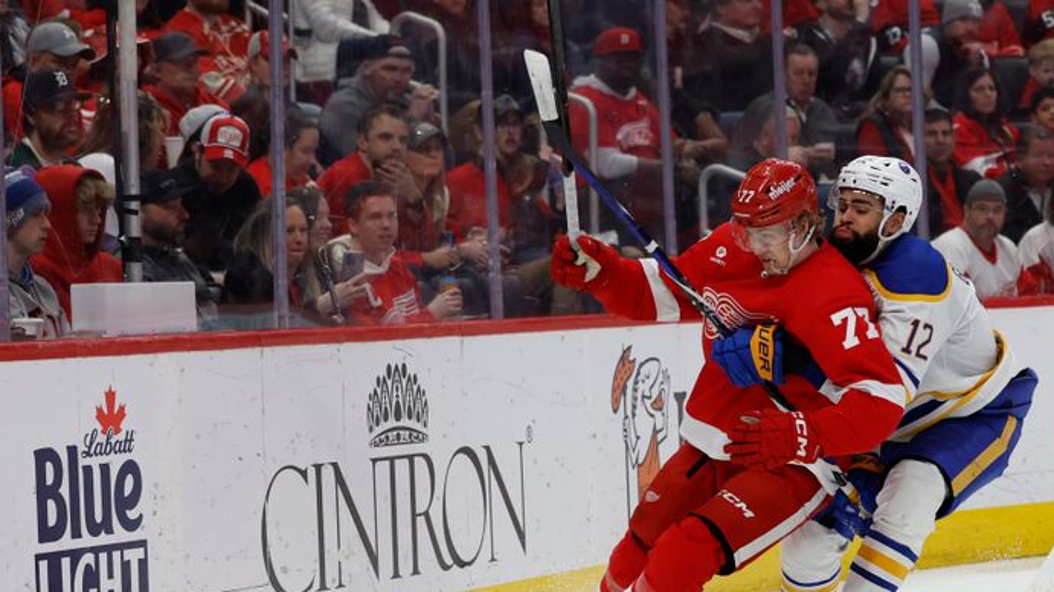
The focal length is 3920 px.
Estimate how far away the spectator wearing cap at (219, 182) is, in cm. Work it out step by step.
Edge pixels: (207, 119), (224, 269)
Actual size ≈ 35.9 cm
Apparent size = sqrt((224 - 207)^2 + (269 - 119)^2) = 151 px
Distance = focal length * actual size / apparent size = 3920 * 35.9 / 151 = 932.0 cm
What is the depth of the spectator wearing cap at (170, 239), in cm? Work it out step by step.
Edge pixels: (156, 169), (202, 328)
Actual size ≈ 38.0 cm
Apparent size = sqrt((202 - 156)^2 + (328 - 169)^2) = 166 px
Distance = focal length * actual size / apparent size = 3920 * 38.0 / 166 = 897.3 cm
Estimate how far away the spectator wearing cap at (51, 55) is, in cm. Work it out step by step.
Edge pixels: (6, 130), (93, 50)
Actual size ≈ 25.3 cm
Apparent size = sqrt((93 - 6)^2 + (130 - 50)^2) = 118 px
Distance = focal length * actual size / apparent size = 3920 * 25.3 / 118 = 840.5 cm
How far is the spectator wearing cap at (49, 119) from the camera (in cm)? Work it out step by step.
Edge pixels: (57, 70), (35, 169)
Actual size ≈ 22.0 cm
Apparent size = sqrt((57 - 35)^2 + (169 - 70)^2) = 101 px
Distance = focal length * actual size / apparent size = 3920 * 22.0 / 101 = 853.9 cm
